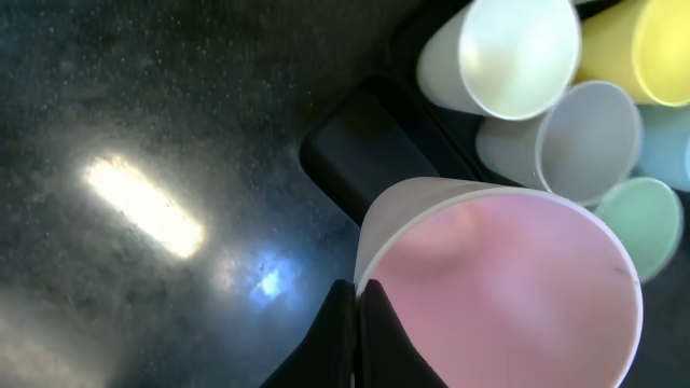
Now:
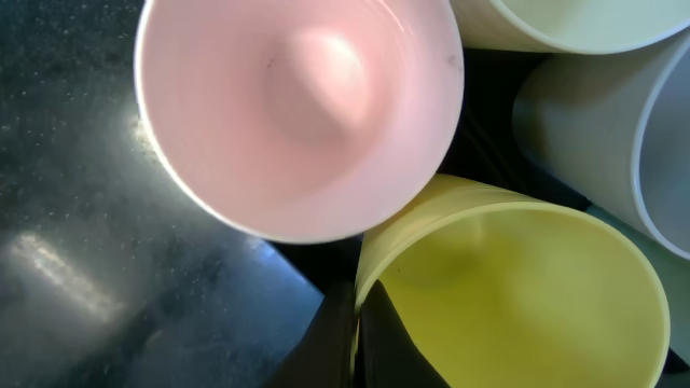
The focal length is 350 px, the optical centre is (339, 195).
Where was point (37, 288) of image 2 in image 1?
[173, 286]
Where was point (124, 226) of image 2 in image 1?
[236, 236]
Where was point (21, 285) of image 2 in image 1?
[162, 284]
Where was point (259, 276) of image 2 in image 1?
[323, 262]
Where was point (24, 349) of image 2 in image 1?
[160, 334]
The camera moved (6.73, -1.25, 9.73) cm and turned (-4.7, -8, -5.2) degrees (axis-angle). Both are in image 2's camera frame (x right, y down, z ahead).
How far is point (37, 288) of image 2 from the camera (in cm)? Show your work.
Same point in image 1: (173, 286)
Lens distortion: small
Corrected for the turn = (173, 286) rotated by (4.7, 8, 5.2) degrees = (226, 240)
Disparity in x = 226 - 37 = 189 px
Pixels from centre = 226 - 339 = -113 px
Depth = (focal length * move right - pixels from centre * move ahead) / disparity = (350 * 6.73 - (-113) * 9.73) / 189 = (2355.5 - (-1099.49)) / 189 = 3454.99 / 189 = 18.3 cm
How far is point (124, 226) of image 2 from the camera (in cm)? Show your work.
Same point in image 1: (236, 236)
Lens distortion: small
Corrected for the turn = (236, 236) rotated by (4.7, 8, 5.2) degrees = (286, 199)
Disparity in x = 286 - 124 = 162 px
Pixels from centre = 286 - 339 = -53 px
Depth = (focal length * move right - pixels from centre * move ahead) / disparity = (350 * 6.73 - (-53) * 9.73) / 162 = (2355.5 - (-515.69)) / 162 = 2871.19 / 162 = 17.7 cm
